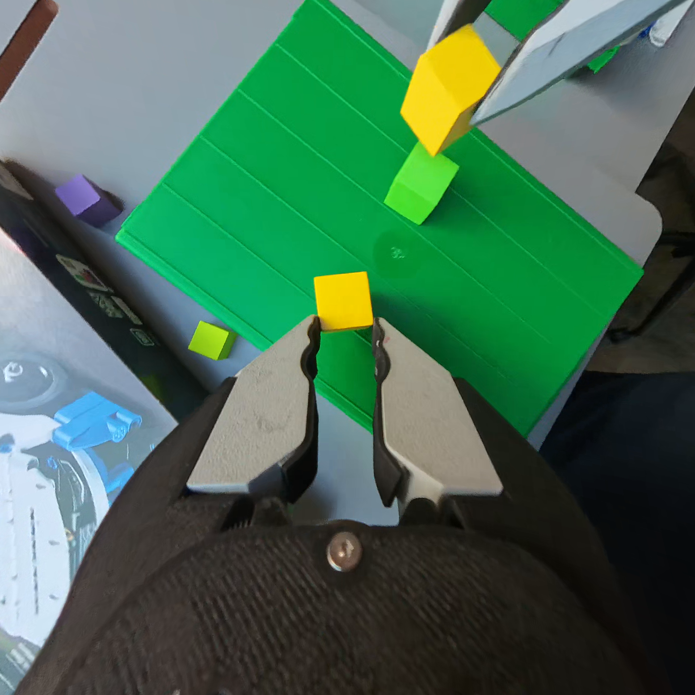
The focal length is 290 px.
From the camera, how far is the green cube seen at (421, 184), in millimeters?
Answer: The green cube seen at (421, 184) sits 148 millimeters from the camera.
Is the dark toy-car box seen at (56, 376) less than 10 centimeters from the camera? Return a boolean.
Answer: False
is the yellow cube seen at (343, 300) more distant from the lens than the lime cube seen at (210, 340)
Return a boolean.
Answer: False
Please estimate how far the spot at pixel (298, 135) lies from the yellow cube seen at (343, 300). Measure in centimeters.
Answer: A straight line from the spot at pixel (298, 135) to the yellow cube seen at (343, 300) would be 11.1 centimeters long.
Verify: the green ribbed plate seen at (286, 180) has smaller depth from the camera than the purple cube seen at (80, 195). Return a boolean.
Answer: True
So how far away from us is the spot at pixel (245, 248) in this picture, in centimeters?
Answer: The spot at pixel (245, 248) is at a depth of 16.8 centimeters.
